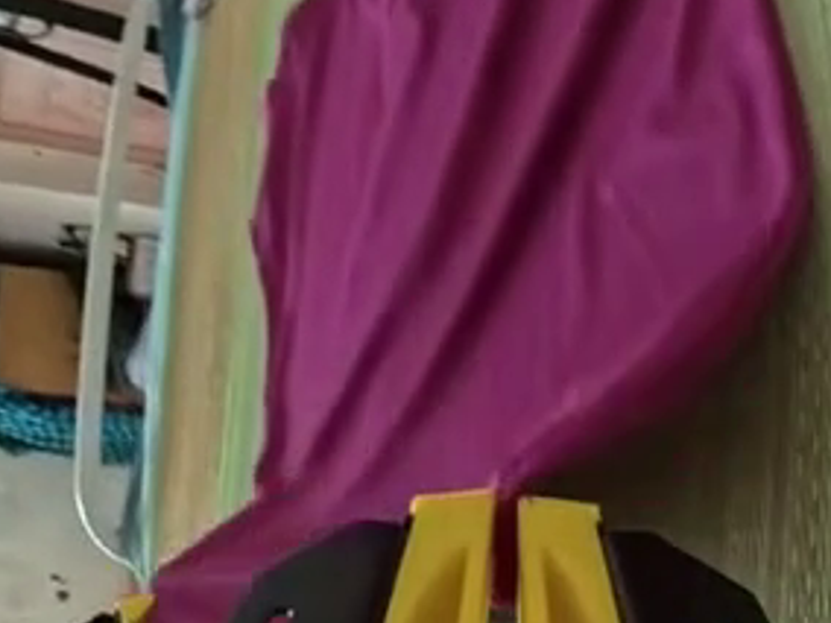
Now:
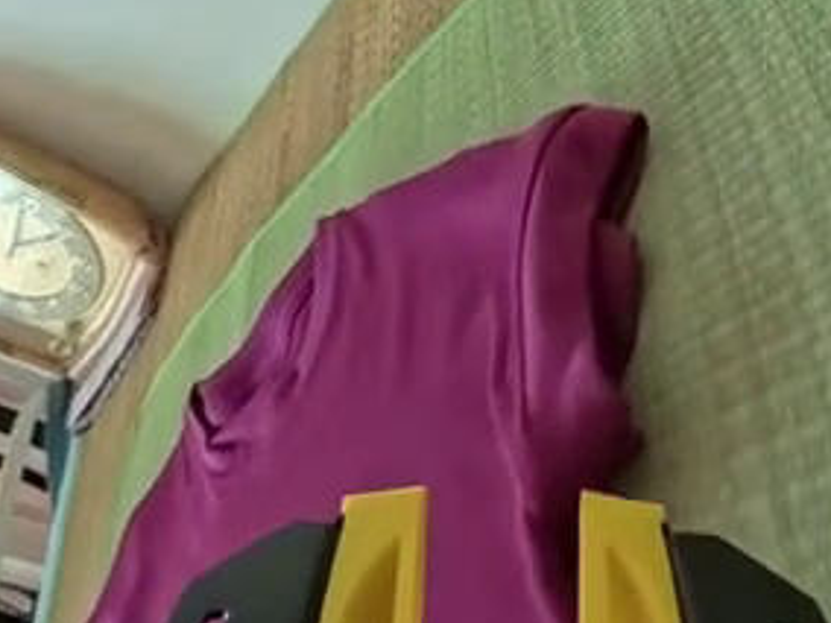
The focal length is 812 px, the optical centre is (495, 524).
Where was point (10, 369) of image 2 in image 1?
out of view
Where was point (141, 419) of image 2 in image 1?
out of view
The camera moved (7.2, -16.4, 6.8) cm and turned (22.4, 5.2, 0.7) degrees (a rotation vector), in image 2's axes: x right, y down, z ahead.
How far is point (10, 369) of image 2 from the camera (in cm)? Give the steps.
In image 1: out of view, so can't triangulate
Depth by eye ≈ 117.2 cm
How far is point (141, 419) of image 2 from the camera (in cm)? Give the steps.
In image 1: out of view, so can't triangulate
Depth by eye ≈ 84.2 cm
